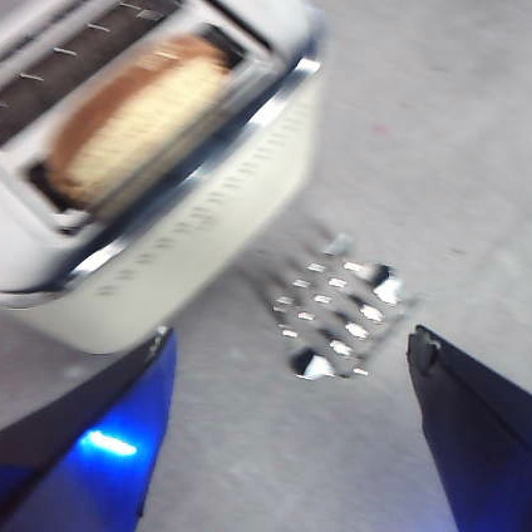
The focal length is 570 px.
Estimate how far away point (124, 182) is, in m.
0.301
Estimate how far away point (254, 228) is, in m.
0.463
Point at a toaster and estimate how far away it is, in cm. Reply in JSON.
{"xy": [97, 269], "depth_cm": 29.2}
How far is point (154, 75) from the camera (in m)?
0.269
